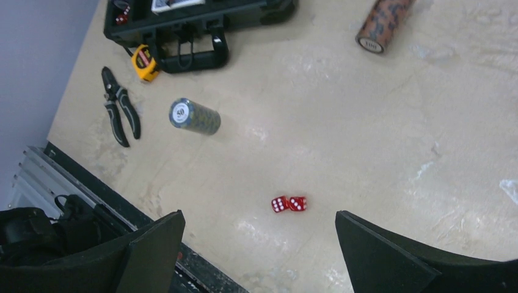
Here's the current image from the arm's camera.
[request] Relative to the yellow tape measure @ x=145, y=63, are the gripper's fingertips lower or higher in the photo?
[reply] lower
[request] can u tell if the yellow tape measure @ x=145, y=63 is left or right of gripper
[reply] left
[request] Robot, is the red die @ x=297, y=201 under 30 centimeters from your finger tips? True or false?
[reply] true
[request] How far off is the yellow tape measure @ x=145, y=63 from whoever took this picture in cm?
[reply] around 44.6 centimeters
